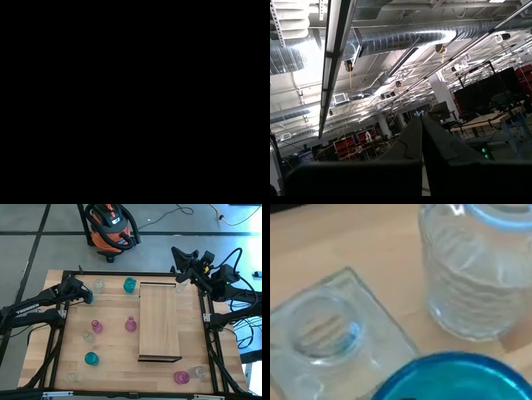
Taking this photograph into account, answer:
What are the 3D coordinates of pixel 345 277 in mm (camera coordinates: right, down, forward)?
(-21, -9, 165)

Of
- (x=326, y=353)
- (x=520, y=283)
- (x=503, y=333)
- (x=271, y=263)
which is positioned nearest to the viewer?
(x=326, y=353)

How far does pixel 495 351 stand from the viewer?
0.224 metres

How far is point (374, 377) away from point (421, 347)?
0.283 feet

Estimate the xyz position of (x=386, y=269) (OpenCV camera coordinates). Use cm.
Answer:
(-0.8, -2.0, 25.3)

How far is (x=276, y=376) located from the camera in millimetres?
142

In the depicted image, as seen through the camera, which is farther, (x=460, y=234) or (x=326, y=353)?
(x=460, y=234)

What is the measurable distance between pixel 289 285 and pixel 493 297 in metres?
0.130

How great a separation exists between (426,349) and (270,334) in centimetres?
10.2

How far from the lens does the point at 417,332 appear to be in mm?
231

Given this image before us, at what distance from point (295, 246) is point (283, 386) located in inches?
5.42

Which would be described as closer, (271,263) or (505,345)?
(505,345)

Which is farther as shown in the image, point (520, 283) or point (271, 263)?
point (271, 263)

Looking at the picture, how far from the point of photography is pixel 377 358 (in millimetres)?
147

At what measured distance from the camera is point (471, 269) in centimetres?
16.5

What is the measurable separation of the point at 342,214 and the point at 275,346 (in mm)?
149

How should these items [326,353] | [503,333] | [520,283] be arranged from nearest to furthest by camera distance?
[326,353], [520,283], [503,333]

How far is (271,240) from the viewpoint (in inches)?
10.36

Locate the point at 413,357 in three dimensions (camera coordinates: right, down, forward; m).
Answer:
(0.005, 0.021, 0.148)

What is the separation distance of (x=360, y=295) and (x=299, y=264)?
10.5cm

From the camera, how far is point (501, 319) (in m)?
0.200

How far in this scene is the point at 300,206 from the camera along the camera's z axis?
10.86 inches

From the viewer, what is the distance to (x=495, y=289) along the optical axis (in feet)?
0.544
